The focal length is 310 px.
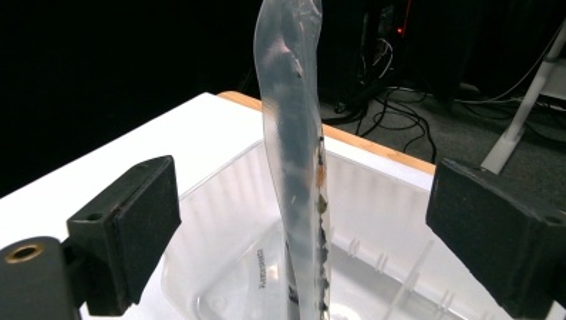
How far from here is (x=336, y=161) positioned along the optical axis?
0.778 ft

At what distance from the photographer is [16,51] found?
847 mm

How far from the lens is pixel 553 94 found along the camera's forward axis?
4.078 ft

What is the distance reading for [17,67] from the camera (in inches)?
33.85

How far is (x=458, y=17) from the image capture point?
136.5 cm

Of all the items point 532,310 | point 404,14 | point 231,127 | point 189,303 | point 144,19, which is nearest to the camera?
point 532,310

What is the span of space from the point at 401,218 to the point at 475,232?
0.14m

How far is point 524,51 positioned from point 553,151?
493mm

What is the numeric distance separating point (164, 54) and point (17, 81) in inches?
18.38

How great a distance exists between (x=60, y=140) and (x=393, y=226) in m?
1.14

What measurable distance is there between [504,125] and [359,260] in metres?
1.71

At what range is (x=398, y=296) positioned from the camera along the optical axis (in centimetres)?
23.1

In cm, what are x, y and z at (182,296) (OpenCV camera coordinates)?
(-7.5, 10.2, 22.6)

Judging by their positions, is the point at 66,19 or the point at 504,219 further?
the point at 66,19

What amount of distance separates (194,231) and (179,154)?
0.662 feet

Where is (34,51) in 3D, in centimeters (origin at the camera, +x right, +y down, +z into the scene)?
(-72.5, -31.6, 87.6)

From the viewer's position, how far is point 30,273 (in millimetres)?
53

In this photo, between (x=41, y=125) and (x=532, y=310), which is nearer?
(x=532, y=310)

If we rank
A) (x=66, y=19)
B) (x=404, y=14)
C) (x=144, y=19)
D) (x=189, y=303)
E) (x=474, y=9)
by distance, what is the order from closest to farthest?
(x=189, y=303) < (x=66, y=19) < (x=144, y=19) < (x=474, y=9) < (x=404, y=14)

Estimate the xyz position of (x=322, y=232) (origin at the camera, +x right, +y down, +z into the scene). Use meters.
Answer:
(0.012, 0.023, 0.099)

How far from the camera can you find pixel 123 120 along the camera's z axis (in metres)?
1.14

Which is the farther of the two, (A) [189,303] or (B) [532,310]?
(A) [189,303]

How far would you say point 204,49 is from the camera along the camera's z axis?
50.36 inches
